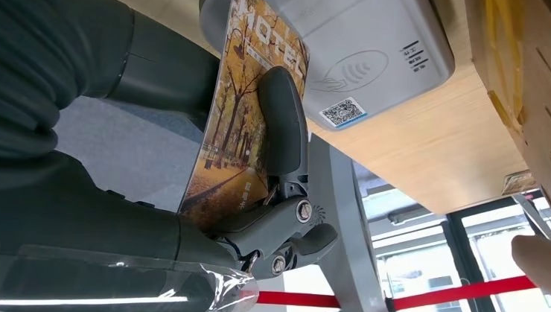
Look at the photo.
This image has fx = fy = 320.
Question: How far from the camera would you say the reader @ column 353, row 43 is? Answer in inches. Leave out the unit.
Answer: 6

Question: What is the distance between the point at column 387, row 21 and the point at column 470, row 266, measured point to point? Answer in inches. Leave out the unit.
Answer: 138

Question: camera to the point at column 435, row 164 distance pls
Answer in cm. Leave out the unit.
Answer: 34

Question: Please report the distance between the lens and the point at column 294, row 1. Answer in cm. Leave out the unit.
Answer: 12

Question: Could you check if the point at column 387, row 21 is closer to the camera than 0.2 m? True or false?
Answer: true

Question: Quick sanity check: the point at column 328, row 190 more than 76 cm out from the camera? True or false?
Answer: true

